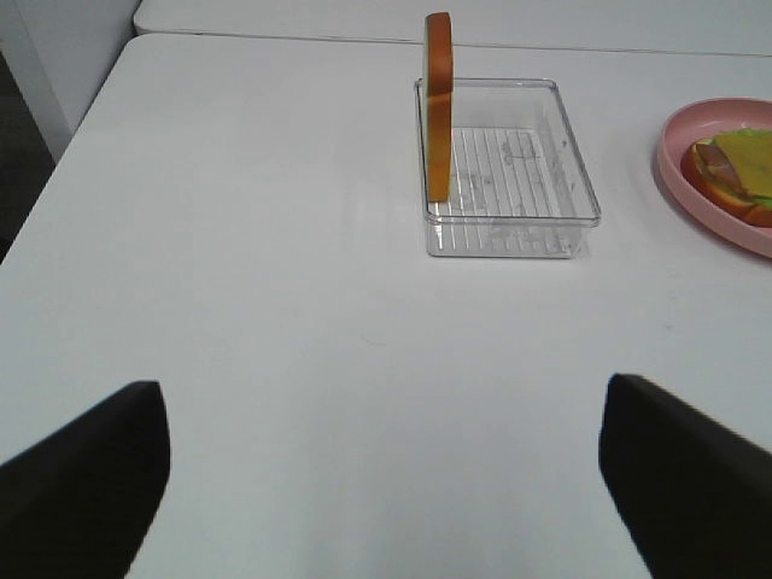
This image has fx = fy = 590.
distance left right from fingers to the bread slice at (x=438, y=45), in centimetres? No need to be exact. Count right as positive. +5
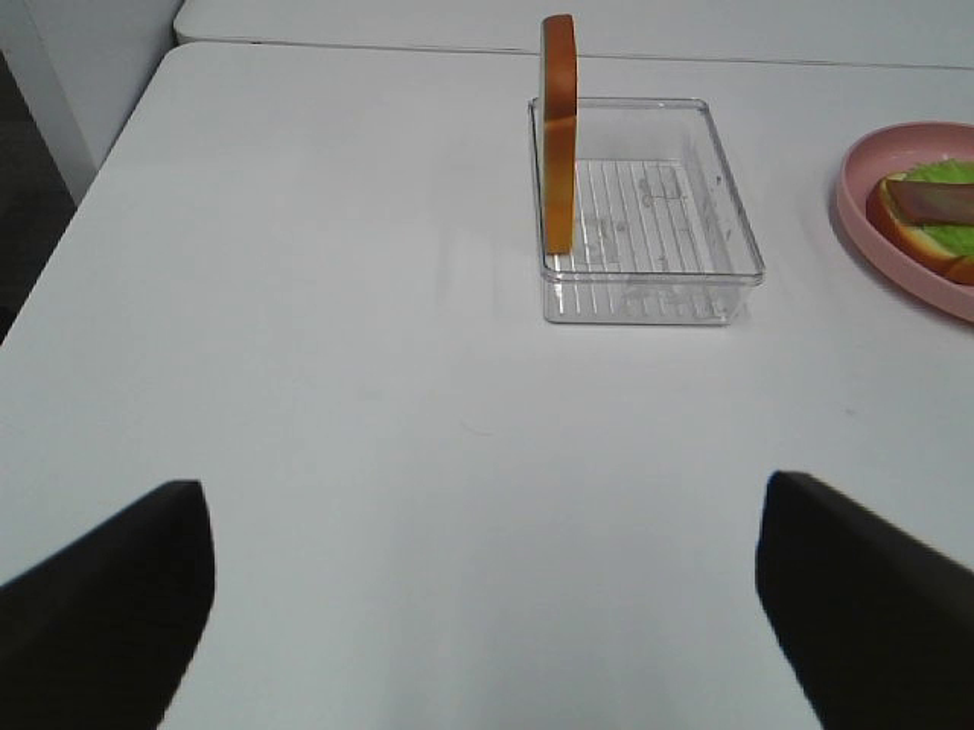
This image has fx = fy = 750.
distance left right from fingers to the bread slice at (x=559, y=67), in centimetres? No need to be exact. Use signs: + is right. +5
